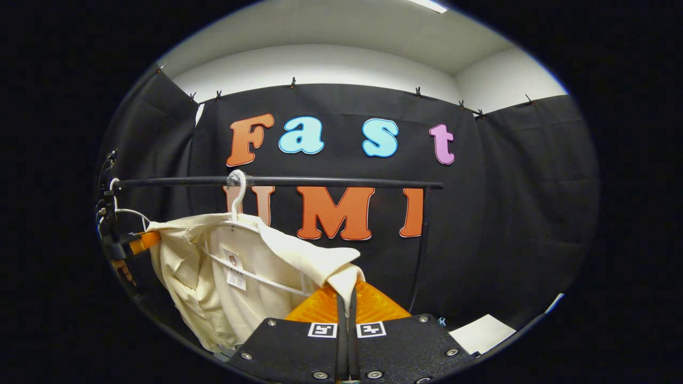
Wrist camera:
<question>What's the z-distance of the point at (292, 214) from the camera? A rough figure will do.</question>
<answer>I'd say 89 centimeters.</answer>
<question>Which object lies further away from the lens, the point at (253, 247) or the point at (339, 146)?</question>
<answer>The point at (339, 146) is more distant.</answer>
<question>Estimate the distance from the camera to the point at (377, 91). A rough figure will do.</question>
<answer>The camera is 92 centimeters from the point at (377, 91).</answer>
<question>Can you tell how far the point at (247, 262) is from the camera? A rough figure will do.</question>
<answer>It's about 23 centimeters away.</answer>
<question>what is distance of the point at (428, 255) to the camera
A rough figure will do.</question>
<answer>Approximately 93 centimeters.</answer>
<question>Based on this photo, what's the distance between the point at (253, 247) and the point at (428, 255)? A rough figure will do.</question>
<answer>About 104 centimeters apart.</answer>
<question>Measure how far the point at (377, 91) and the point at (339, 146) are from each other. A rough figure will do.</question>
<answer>Around 55 centimeters.</answer>
